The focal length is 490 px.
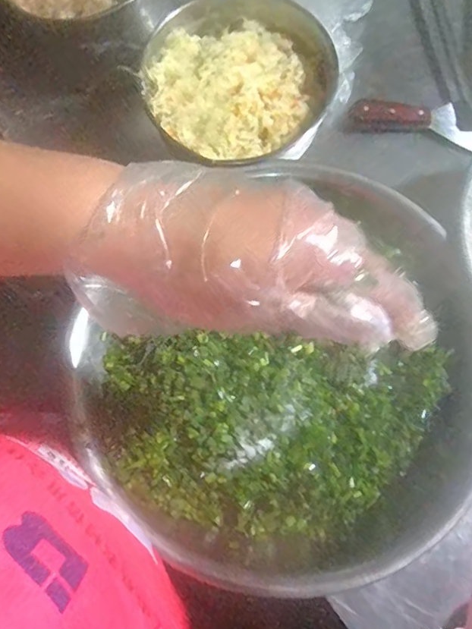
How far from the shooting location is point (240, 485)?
1.420 feet

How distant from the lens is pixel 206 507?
0.448 meters

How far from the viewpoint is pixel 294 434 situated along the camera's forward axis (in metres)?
0.439

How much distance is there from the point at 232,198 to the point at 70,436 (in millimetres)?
285

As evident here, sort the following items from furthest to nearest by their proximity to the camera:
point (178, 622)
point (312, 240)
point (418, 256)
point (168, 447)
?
point (418, 256), point (168, 447), point (178, 622), point (312, 240)

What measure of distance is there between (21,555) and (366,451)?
1.052ft

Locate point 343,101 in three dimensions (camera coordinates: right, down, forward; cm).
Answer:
(13.3, -26.4, 61.7)

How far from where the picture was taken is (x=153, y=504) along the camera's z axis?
426 mm

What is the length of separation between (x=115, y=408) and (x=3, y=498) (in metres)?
0.220

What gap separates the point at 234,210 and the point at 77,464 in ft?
0.934

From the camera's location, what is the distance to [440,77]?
0.636 m

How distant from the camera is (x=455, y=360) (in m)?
0.459

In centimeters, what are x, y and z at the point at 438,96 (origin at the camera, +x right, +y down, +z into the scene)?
(25.2, -27.0, 62.0)

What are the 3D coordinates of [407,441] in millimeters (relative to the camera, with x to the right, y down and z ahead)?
(161, 121, 459)

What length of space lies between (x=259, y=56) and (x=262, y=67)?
0.015 metres

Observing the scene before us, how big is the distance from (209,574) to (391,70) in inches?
25.23

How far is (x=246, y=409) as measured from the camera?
44.4 cm

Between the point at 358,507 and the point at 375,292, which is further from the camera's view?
the point at 358,507

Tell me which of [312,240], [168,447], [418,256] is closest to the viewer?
[312,240]

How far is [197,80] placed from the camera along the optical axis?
52.4 centimetres

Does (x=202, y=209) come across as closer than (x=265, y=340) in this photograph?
Yes

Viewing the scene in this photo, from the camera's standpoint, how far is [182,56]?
0.546 meters
